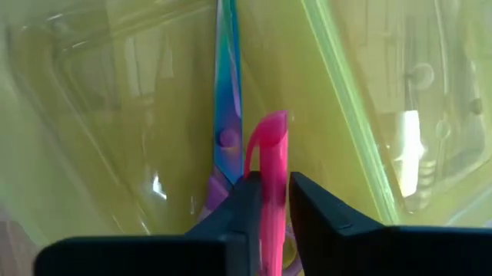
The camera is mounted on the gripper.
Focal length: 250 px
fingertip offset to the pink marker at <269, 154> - left: 0.3 cm, then up: 1.4 cm, then back: 0.3 cm
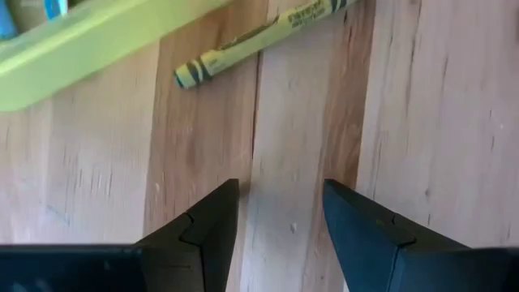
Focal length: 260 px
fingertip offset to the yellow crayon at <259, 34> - left: 1.1 cm, then up: 6.2 cm, then forward: 1.5 cm
